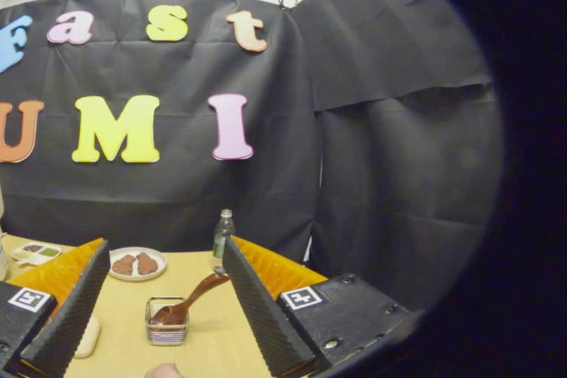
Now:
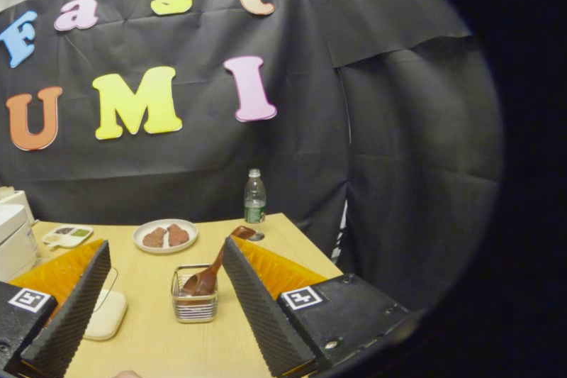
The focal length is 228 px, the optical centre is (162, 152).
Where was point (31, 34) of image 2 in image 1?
[22, 40]
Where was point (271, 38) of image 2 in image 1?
[258, 77]
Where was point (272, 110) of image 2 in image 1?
[249, 151]
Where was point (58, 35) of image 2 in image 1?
[49, 46]
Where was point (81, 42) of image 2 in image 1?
[71, 57]
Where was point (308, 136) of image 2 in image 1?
[280, 176]
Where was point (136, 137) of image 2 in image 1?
[112, 164]
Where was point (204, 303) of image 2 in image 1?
[175, 331]
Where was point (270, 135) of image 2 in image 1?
[244, 174]
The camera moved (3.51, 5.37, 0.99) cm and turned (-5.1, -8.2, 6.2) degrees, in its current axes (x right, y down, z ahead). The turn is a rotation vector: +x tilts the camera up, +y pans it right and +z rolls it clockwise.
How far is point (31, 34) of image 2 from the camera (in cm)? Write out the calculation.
In image 1: (22, 40)
Lens distortion: too large to triangulate
Estimated depth ~ 88.2 cm
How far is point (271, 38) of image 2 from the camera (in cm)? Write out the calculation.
In image 1: (258, 77)
Lens distortion: too large to triangulate
Estimated depth ~ 80.4 cm
